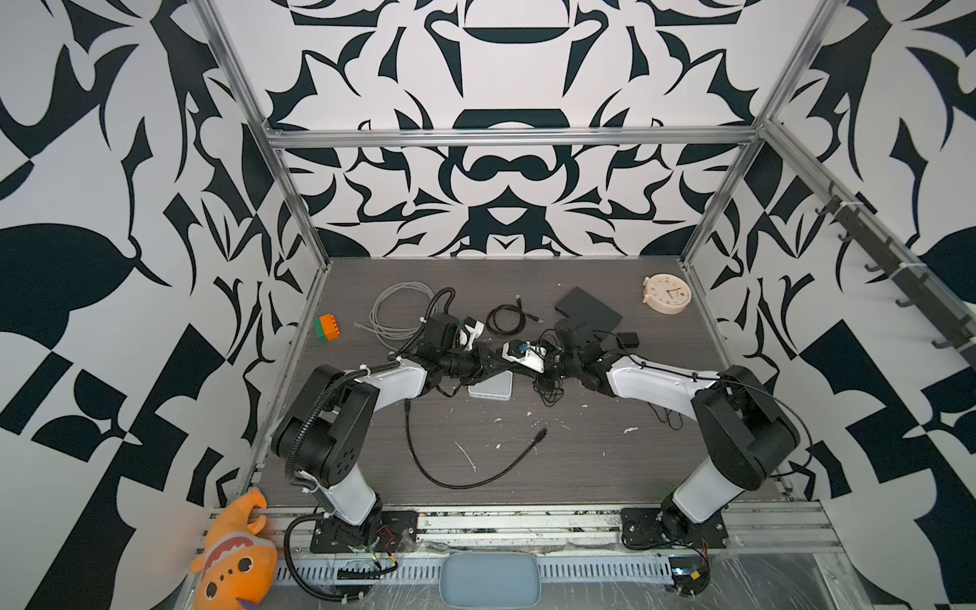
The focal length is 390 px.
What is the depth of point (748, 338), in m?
1.006
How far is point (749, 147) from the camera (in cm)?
97.3
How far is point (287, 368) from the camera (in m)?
1.046
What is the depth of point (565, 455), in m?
0.853
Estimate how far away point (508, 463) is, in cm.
84.2
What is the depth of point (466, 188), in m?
1.094
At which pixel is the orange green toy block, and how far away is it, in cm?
(326, 327), 105.2 cm
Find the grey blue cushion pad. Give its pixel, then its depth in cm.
(469, 580), 68.0 cm
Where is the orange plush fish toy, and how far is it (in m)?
(236, 569), 0.633 m
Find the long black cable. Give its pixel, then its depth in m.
(407, 401), 0.923 m
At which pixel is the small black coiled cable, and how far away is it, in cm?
(509, 319), 109.6 cm
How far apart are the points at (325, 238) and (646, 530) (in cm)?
115.0
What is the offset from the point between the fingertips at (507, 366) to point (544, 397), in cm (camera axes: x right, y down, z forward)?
9.1, 8.4, 4.7
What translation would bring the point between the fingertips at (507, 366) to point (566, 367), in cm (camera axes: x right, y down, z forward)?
11.2, -1.8, -11.9
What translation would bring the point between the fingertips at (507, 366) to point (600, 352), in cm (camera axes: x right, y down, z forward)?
17.3, -5.2, -14.4
